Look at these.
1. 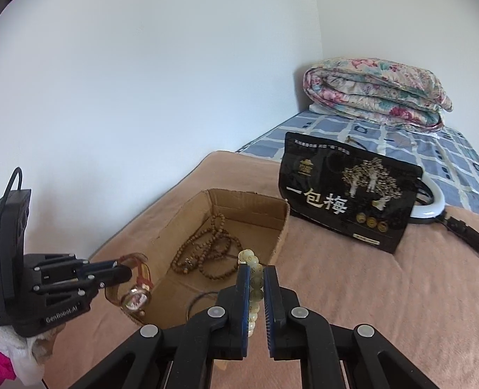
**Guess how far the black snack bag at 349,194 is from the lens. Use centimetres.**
30.9 cm

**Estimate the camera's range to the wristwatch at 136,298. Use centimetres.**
16.2 cm

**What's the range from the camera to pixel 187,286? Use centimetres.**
29.6 cm

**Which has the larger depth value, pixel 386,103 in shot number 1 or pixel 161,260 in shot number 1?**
pixel 386,103 in shot number 1

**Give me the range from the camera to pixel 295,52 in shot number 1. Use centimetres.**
88.7 cm

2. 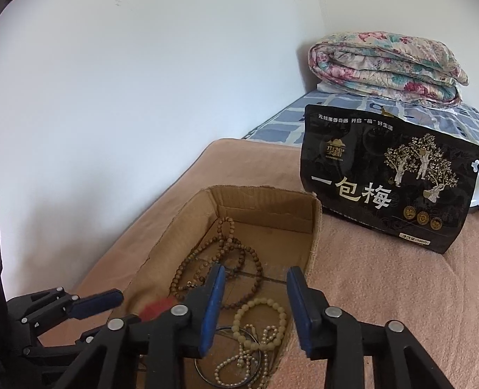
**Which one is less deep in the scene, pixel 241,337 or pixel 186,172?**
pixel 241,337

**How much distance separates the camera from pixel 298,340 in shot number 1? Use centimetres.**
5.8 cm

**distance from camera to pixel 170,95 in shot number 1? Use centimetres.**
47.6 cm

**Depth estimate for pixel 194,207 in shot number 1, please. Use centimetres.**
38.5 cm

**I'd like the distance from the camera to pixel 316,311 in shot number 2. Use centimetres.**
7.1 cm

